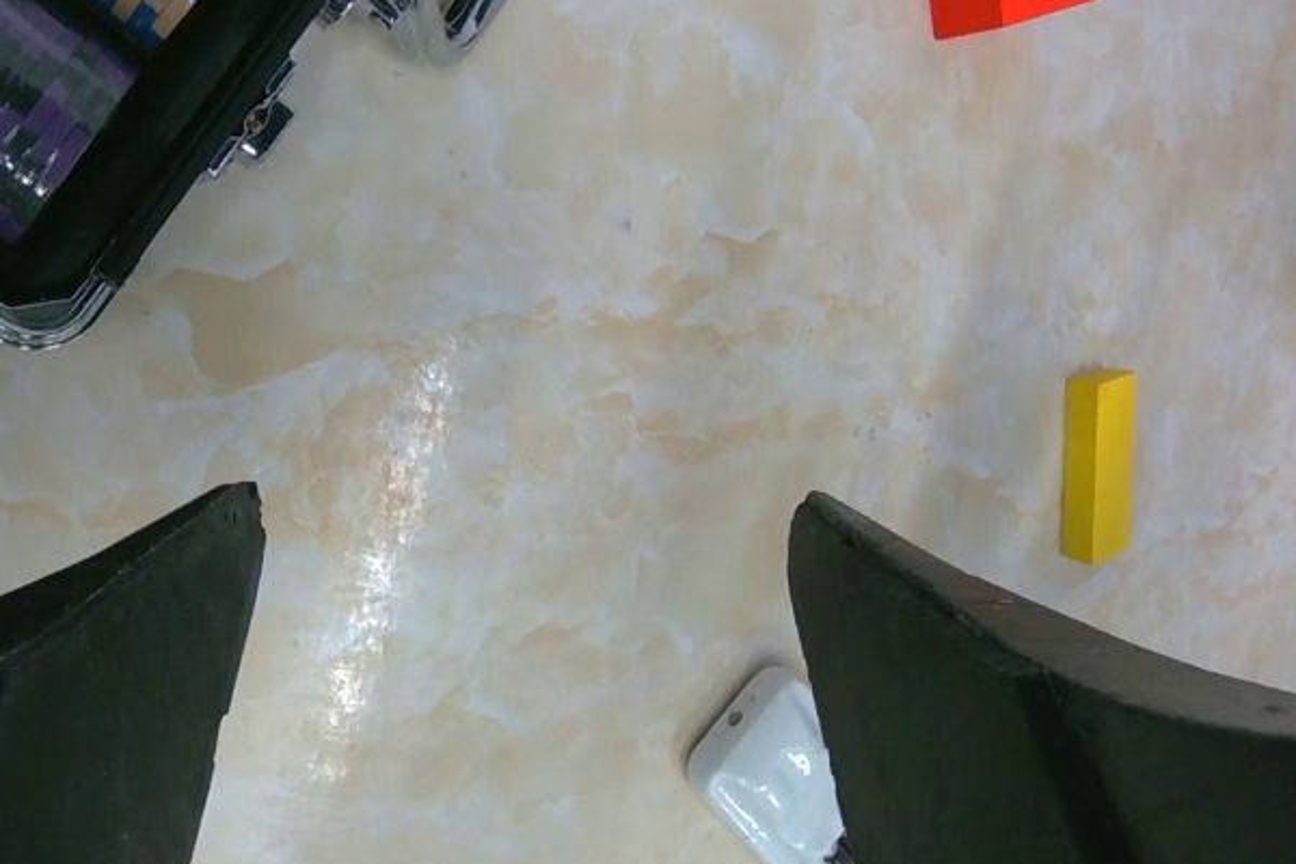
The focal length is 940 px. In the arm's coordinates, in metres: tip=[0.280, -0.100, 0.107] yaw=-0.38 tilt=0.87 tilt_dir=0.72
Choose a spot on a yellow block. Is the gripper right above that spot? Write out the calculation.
Yellow block: at (1102, 389)
Where the gripper would land: (337, 433)
Gap right in the picture ≈ 0.299 m
Gap up in the picture ≈ -0.003 m
Picture right, in the arm's axes = (cos(yaw), sin(yaw)) = (cos(-0.38), sin(-0.38)) = (0.929, -0.371)
Picture up, in the arm's axes = (-sin(yaw), cos(yaw)) = (0.371, 0.929)
Move = gap right × picture right + gap up × picture up = 0.299 × (0.929, -0.371) + (-0.003) × (0.371, 0.929) = (0.277, -0.114) m
Goal = tip + move = (0.280, -0.100) + (0.277, -0.114) = (0.557, -0.214) m
Distance to move = √(0.277² + (-0.114)²) = 0.300 m
Lined up (within 0.02 m)? 0.300 ≥ 0.02, so no
